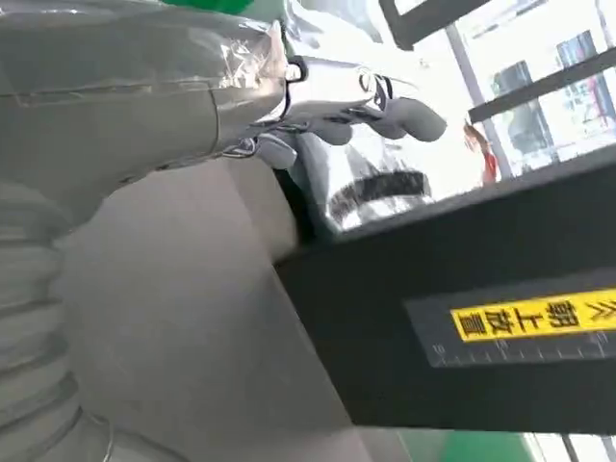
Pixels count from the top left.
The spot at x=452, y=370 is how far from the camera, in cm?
Roughly 23.7 centimeters from the viewpoint.
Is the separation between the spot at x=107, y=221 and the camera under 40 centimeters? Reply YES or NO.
YES
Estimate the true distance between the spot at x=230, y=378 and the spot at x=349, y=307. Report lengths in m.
roughly 0.082 meters
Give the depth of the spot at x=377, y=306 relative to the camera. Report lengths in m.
Maybe 0.251 meters.
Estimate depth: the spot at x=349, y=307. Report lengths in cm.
About 26.3 centimeters from the camera.
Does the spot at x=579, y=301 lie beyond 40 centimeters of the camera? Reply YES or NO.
NO
